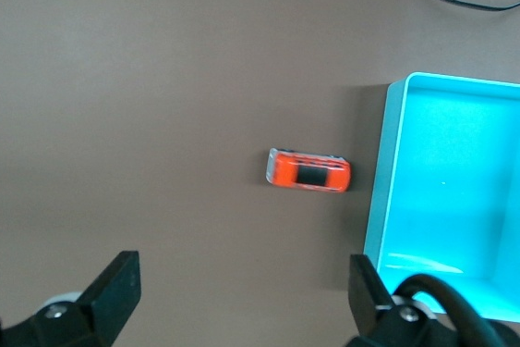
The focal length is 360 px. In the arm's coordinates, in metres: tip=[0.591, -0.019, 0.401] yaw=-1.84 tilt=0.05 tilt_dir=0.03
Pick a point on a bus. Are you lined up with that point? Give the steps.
Bus: at (309, 173)
Where the gripper would land: (265, 150)
Offset right in the picture ≈ 0.064 m
Offset up in the picture ≈ -0.027 m
Picture right, in the arm's axes = (cos(yaw), sin(yaw)) = (cos(-1.84), sin(-1.84)) = (-0.266, -0.964)
Picture up, in the arm's axes = (-sin(yaw), cos(yaw)) = (0.964, -0.266)
Move = offset right * picture right + offset up * picture up = 0.064 * (-0.266, -0.964) + (-0.027) * (0.964, -0.266) = (-0.043, -0.055) m
Goal = tip + move = (0.591, -0.019) + (-0.043, -0.055) = (0.548, -0.074) m
Length of the move = sqrt((-0.043)^2 + (-0.055)^2) = 0.070 m
Lined up (within 0.02 m)? 0.070 >= 0.02, so no
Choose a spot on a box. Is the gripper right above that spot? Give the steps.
Box: at (380, 194)
Where the gripper would land: (265, 150)
Offset right in the picture ≈ 0.168 m
Offset up in the picture ≈ -0.060 m
Picture right, in the arm's axes = (cos(yaw), sin(yaw)) = (cos(-1.84), sin(-1.84)) = (-0.266, -0.964)
Picture up, in the arm's axes = (-sin(yaw), cos(yaw)) = (0.964, -0.266)
Move = offset right * picture right + offset up * picture up = 0.168 * (-0.266, -0.964) + (-0.060) * (0.964, -0.266) = (-0.103, -0.146) m
Goal = tip + move = (0.591, -0.019) + (-0.103, -0.146) = (0.488, -0.165) m
Length of the move = sqrt((-0.103)^2 + (-0.146)^2) = 0.179 m
Lined up (within 0.02 m)? 0.179 >= 0.02, so no
